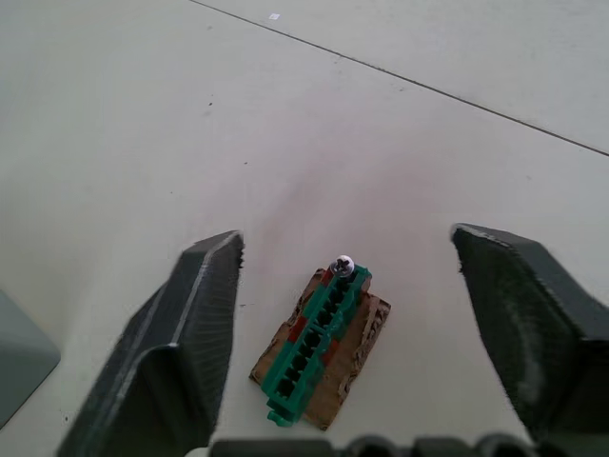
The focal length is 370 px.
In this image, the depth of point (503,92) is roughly 0.163 meters.
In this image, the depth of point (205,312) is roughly 0.068 meters.
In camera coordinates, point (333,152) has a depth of 0.155 meters.
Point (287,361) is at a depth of 0.104 meters.
